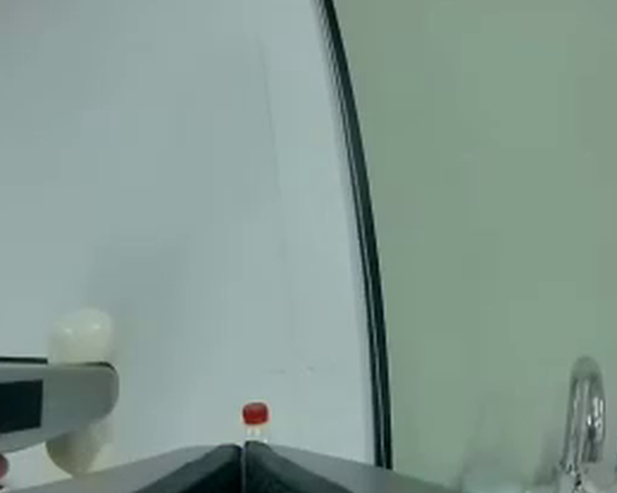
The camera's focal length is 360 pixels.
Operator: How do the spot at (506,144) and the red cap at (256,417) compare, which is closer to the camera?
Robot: The red cap at (256,417)
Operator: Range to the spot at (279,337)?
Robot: 555 mm
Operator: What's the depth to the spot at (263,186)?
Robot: 579 mm
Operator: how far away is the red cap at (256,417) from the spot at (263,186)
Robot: 351 mm
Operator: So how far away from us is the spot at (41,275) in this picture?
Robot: 686 mm
